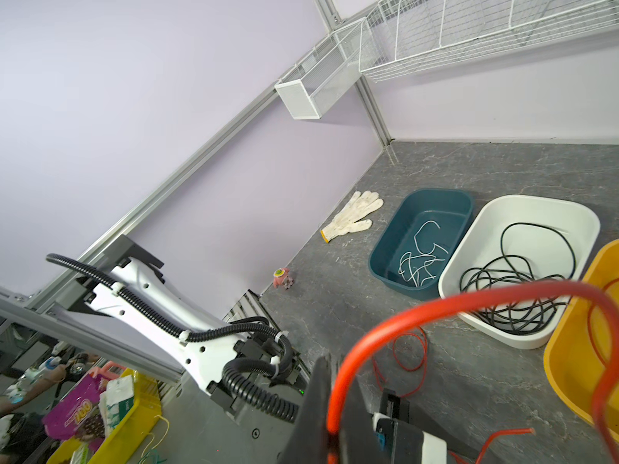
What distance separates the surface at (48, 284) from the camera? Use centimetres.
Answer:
It's roughly 60.7 centimetres from the lens.
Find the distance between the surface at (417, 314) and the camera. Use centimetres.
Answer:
Estimated at 5.8 centimetres.
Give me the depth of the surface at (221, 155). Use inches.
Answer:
It's 28.6 inches away.
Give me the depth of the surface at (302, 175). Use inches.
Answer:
The depth is 34.2 inches.
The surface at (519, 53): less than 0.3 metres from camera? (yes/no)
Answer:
no
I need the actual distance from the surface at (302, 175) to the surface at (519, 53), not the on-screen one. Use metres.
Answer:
The distance is about 0.619 metres.
